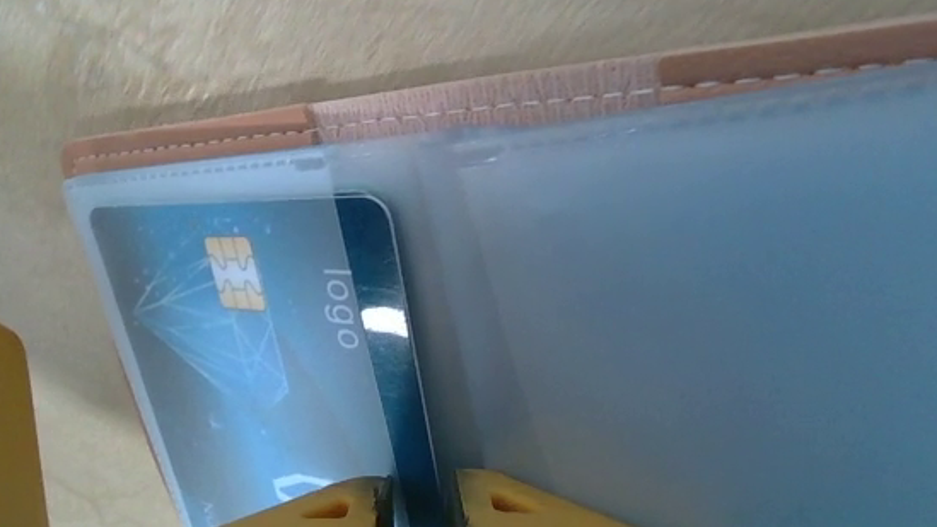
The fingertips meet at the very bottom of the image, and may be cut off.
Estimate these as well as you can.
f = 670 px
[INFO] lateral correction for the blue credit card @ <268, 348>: Left.
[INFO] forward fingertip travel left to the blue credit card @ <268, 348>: 1.6 cm.
